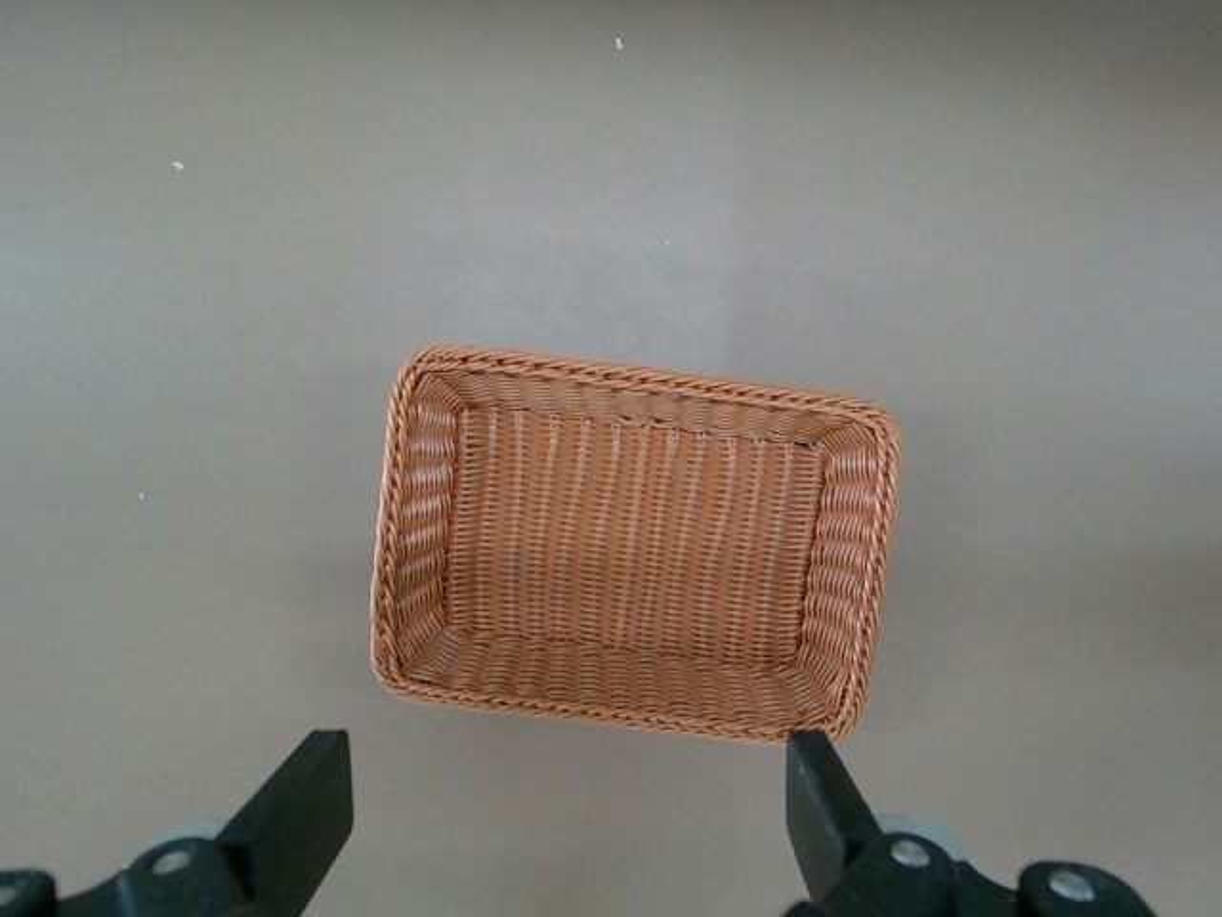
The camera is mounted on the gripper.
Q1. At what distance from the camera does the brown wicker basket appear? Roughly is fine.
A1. About 56 cm.

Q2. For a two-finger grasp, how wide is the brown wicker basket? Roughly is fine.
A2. About 24 cm.

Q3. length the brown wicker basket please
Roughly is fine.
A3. About 34 cm.

